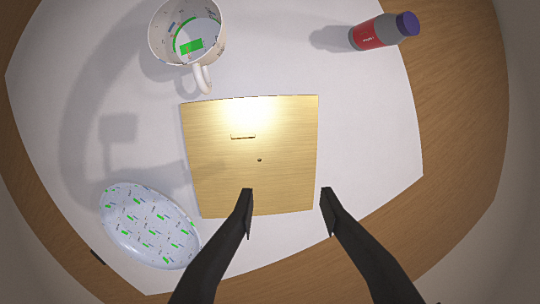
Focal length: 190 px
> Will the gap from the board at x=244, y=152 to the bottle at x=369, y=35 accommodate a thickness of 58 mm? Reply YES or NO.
YES.
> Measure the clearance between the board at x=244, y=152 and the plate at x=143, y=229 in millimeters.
16
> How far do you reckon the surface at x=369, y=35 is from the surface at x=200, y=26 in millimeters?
233
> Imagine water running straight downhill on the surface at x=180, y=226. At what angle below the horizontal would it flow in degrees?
1
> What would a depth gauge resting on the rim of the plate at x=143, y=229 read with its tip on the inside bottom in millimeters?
28
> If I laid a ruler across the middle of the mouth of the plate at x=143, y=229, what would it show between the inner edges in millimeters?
222
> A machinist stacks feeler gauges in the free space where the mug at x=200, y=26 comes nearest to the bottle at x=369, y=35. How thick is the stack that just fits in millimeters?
182
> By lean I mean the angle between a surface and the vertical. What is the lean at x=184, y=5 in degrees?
2
